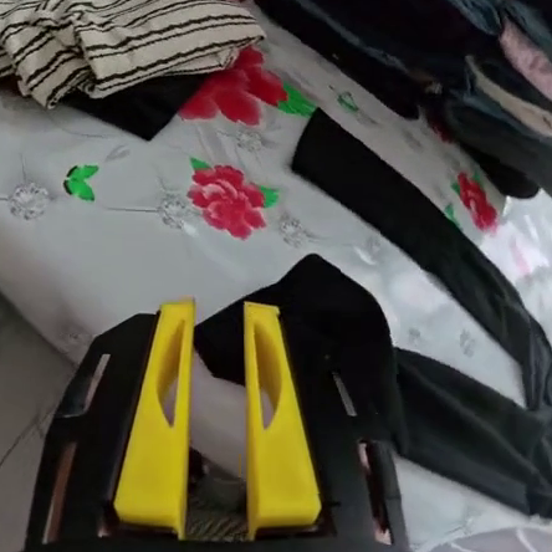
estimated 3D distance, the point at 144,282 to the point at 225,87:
22.6 cm
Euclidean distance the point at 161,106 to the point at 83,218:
11.5 cm
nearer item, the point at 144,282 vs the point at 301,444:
the point at 301,444
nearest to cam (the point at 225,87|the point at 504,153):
the point at 225,87
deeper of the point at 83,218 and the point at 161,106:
the point at 161,106
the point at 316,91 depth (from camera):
39.9 cm
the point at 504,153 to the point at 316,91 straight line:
38.1 cm
